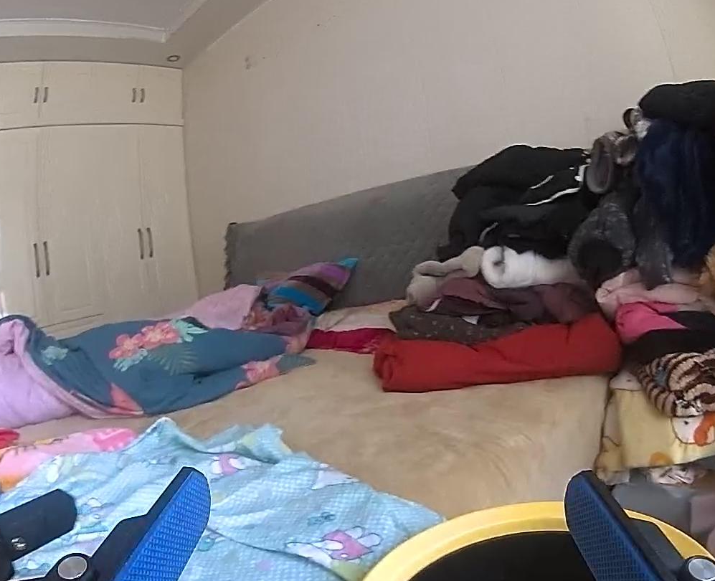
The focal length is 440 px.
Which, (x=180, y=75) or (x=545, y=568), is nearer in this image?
(x=545, y=568)

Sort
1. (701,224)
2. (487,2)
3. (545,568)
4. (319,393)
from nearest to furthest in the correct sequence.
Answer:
1. (545,568)
2. (701,224)
3. (319,393)
4. (487,2)

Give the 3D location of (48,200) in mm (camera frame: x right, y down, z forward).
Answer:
(-2097, -689, 2417)

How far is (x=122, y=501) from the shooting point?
436 mm

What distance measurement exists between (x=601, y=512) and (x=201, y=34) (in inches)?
138.70

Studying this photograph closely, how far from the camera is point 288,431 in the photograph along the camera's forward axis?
0.745 meters

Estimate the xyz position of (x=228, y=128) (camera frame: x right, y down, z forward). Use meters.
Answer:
(-0.899, -1.142, 2.839)

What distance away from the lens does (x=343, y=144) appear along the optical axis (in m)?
2.212

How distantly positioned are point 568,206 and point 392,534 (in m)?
0.825

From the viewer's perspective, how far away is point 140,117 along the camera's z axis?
2943mm

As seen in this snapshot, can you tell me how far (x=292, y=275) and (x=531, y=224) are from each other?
1.212 metres

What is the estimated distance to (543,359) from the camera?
2.625ft

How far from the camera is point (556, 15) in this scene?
4.674 ft

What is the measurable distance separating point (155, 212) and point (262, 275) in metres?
1.359

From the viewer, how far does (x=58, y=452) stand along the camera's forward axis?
0.582m

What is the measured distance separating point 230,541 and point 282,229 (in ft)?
6.547

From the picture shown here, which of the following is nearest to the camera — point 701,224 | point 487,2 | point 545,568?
point 545,568

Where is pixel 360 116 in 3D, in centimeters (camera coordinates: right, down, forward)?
(0.4, -88.7, 211.8)

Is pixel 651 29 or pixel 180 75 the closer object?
pixel 651 29

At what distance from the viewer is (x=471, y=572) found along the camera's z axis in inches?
12.31

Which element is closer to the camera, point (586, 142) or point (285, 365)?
point (285, 365)

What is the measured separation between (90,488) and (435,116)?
6.121 feet

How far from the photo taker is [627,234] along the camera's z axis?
29.57 inches
